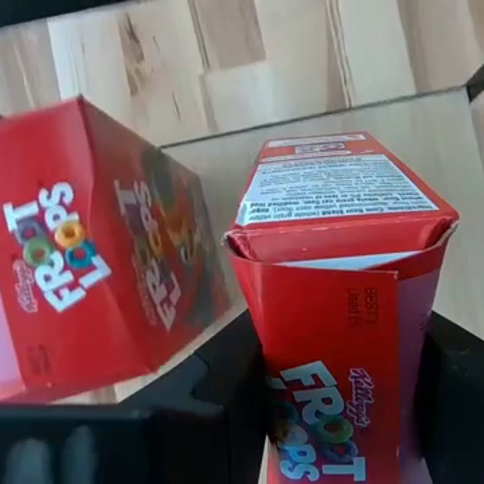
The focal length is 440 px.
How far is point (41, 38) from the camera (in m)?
0.275
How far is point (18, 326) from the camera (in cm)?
10.3
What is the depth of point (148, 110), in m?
0.274
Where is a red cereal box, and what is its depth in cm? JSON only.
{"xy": [71, 213], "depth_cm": 10.3}
